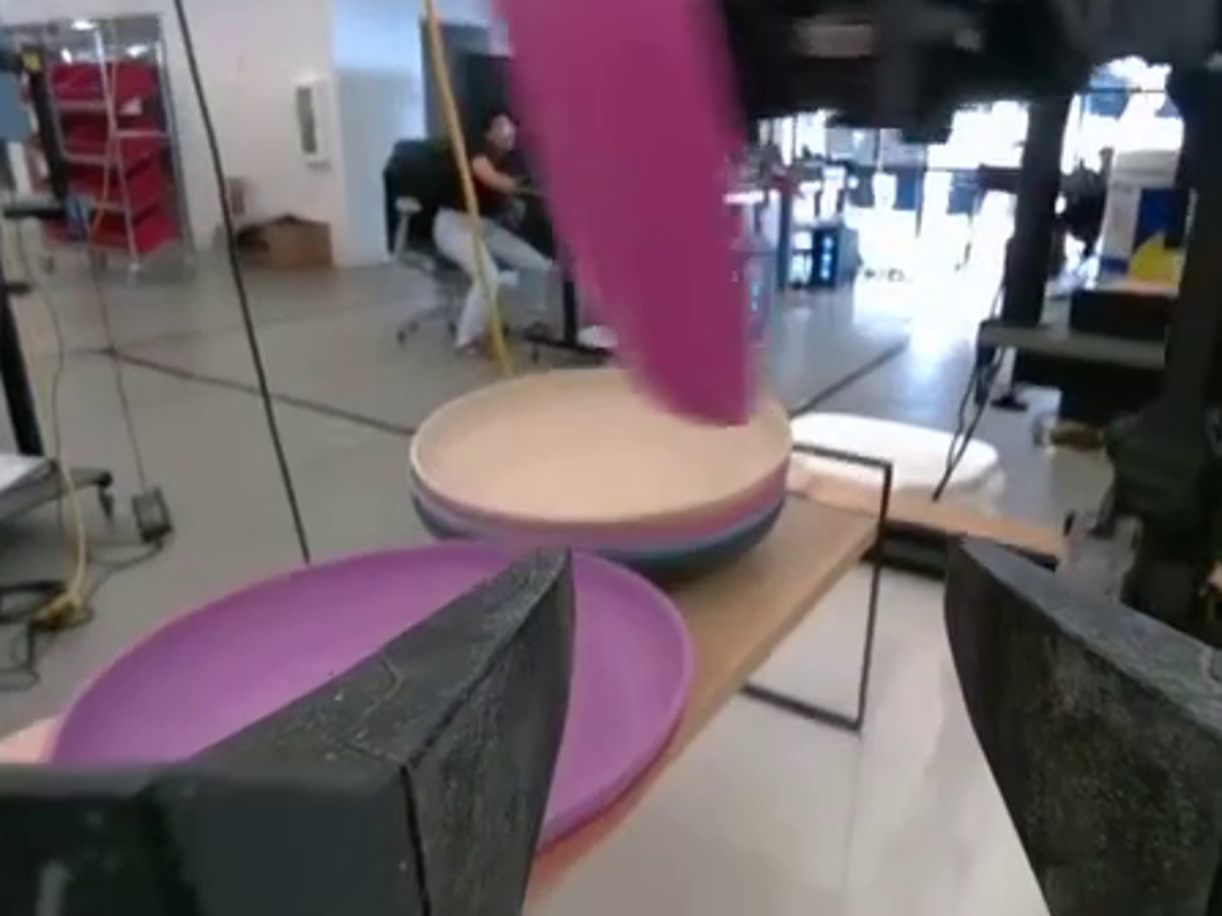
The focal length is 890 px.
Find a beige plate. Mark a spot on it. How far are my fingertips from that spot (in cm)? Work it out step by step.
Where the fingertips would meet: at (773, 587), depth: about 11.0 cm
Beige plate: at (597, 447), depth: about 50.7 cm
Forward = object depth - fingertip depth = 50.7 - 11.0 = 39.7 cm
Right of the fingertips: about -6.4 cm
Down from the fingertips: about -1.1 cm
Straight-line distance = sqrt(forward^2 + right^2 + down^2) = sqrt(39.7^2 + (-6.4)^2 + (-1.1)^2) = 40.2 cm
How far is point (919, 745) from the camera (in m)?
0.555
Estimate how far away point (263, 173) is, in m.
5.993
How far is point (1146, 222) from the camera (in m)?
1.153
